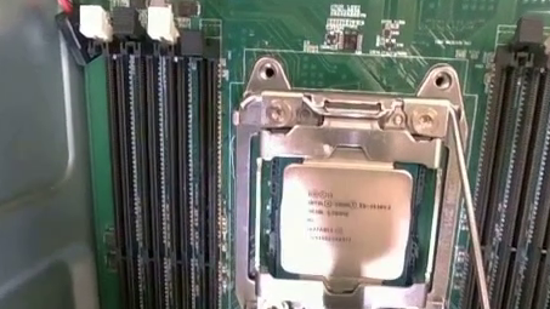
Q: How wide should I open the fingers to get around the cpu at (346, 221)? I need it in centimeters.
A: I'd put it at 4.4 centimeters.
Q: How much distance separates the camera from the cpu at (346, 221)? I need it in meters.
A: Roughly 0.160 meters.
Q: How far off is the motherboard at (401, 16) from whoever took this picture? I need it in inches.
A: About 5.9 inches from the camera.
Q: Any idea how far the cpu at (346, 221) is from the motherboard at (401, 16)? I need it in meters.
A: The distance is about 0.068 meters.
